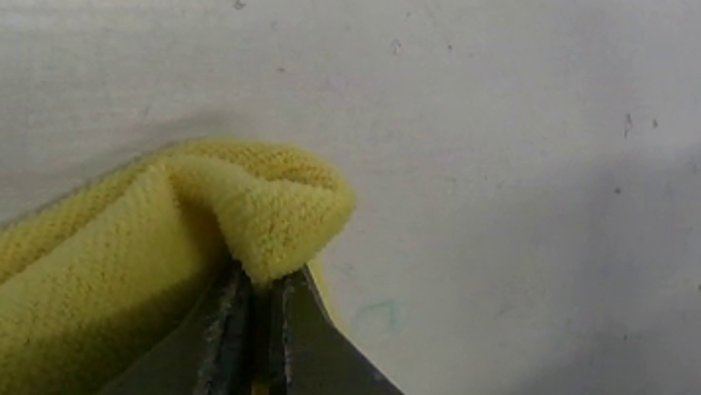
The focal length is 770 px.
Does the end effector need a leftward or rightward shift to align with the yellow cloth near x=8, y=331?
Pretty sure it's left.
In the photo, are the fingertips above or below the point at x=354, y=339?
The fingertips appear above the point at x=354, y=339 in the photo.
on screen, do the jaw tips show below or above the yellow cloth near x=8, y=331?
The jaw tips appear above the yellow cloth near x=8, y=331 in the frame.
